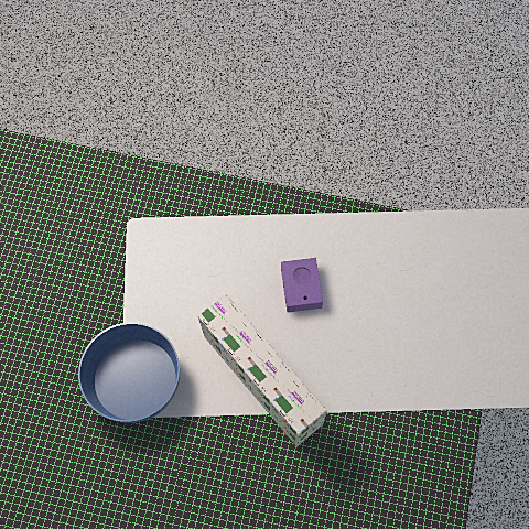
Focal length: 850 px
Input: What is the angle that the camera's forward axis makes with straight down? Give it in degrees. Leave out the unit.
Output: 20
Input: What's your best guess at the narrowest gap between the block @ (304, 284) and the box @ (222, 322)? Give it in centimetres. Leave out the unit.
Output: 6.6
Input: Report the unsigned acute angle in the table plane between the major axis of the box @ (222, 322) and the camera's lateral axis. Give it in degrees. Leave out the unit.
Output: 50
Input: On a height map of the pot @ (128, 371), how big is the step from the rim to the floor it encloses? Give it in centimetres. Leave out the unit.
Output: 5.2
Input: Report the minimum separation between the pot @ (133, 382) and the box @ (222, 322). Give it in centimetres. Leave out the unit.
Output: 4.5
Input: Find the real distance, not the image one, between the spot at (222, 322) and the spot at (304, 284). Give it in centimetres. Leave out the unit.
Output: 15.7
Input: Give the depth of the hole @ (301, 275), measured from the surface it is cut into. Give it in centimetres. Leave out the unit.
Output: 0.4
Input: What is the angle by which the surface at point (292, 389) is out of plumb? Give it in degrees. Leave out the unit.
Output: 90
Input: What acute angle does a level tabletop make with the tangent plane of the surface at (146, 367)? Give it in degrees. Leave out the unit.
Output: 0
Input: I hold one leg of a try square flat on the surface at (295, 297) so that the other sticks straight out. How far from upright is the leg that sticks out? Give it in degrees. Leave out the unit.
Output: 0
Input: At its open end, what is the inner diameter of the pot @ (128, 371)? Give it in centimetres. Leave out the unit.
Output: 13.0
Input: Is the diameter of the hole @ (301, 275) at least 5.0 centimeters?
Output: no
